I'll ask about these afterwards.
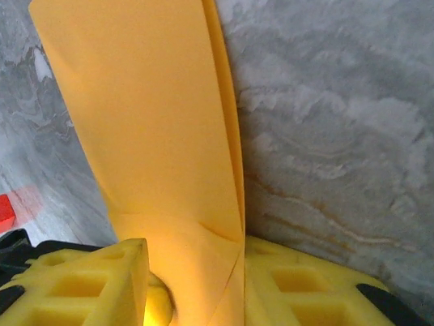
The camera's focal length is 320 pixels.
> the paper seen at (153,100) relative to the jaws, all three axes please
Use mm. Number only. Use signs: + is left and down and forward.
(12, -37, 28)
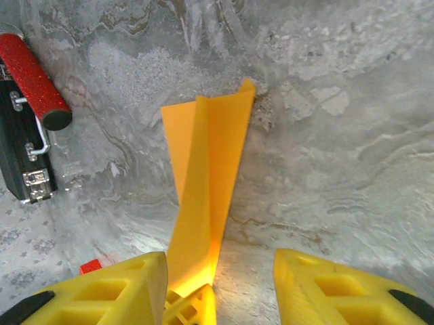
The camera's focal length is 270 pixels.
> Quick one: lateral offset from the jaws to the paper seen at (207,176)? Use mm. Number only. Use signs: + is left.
8
